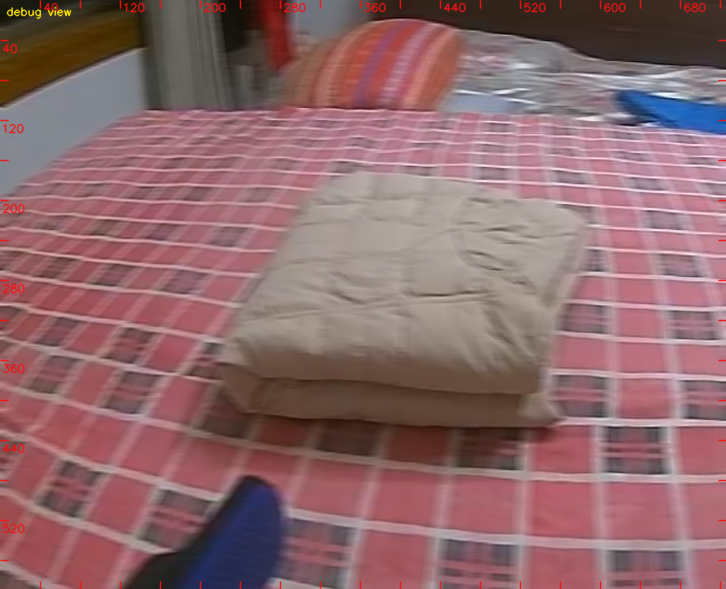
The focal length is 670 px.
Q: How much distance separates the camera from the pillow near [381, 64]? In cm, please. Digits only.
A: 187.0
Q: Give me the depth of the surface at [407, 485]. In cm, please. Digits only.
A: 45.7
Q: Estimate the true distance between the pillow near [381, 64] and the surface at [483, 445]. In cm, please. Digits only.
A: 159.0
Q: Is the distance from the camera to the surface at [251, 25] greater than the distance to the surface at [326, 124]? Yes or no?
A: yes
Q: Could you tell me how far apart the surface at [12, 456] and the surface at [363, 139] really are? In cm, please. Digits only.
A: 74.2
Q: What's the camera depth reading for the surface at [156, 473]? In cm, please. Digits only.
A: 49.9
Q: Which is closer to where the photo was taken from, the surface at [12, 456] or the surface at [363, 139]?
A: surface at [12, 456]
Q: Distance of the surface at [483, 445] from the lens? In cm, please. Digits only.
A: 47.8
